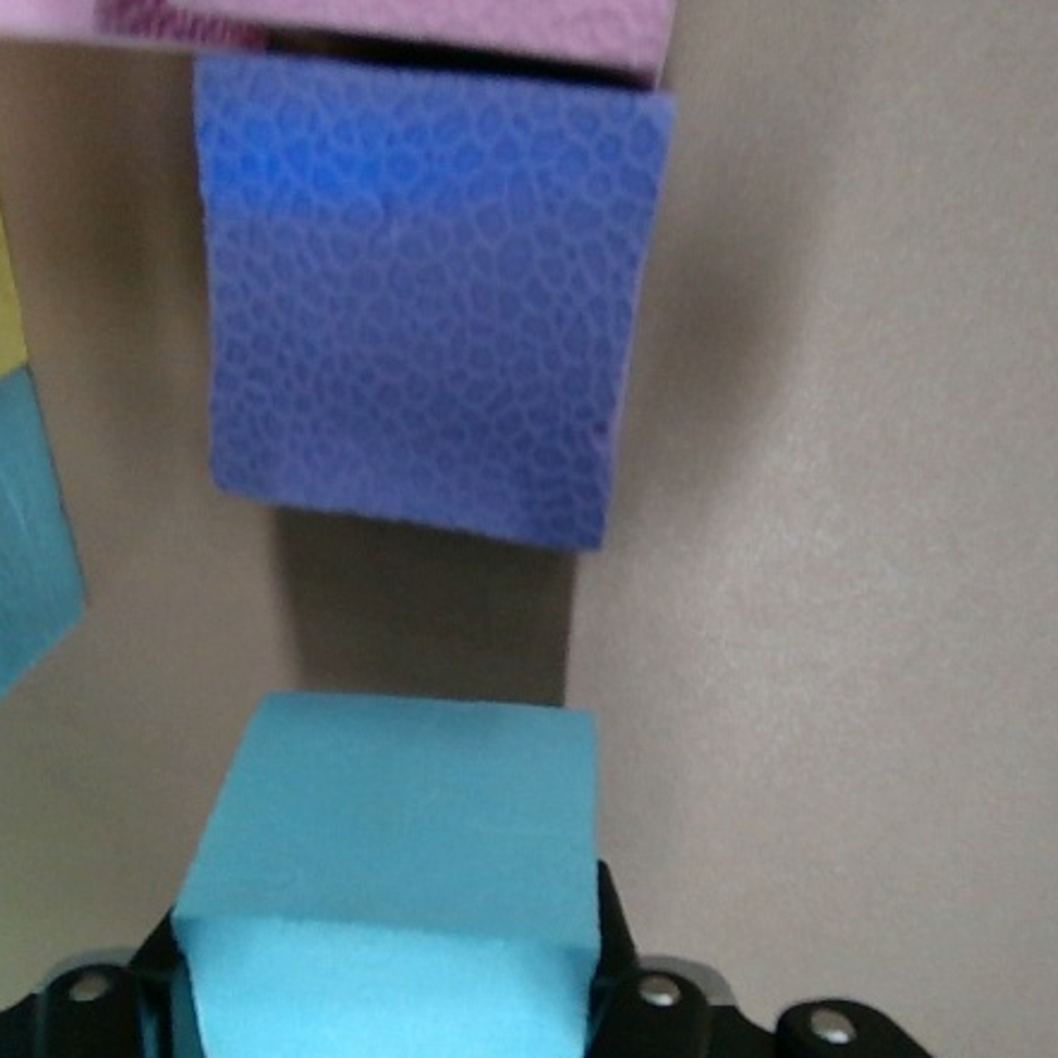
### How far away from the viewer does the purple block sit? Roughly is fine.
5 inches

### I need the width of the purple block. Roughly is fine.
2 inches

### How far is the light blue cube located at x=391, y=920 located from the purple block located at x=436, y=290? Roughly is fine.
3 inches

